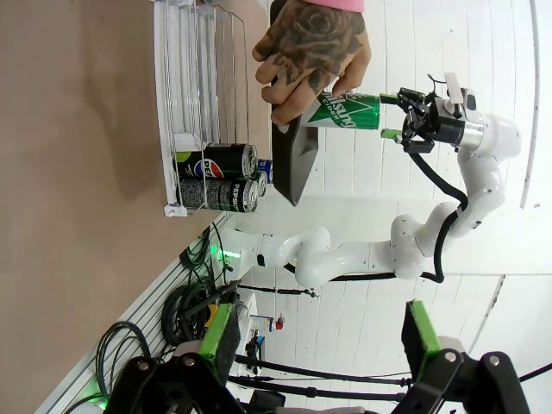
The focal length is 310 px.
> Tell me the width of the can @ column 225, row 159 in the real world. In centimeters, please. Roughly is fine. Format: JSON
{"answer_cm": 5}
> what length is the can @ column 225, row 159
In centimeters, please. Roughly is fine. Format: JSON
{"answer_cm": 13}
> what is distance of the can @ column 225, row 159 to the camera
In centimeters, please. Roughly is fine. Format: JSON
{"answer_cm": 47}
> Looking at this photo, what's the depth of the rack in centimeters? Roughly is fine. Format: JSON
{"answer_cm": 54}
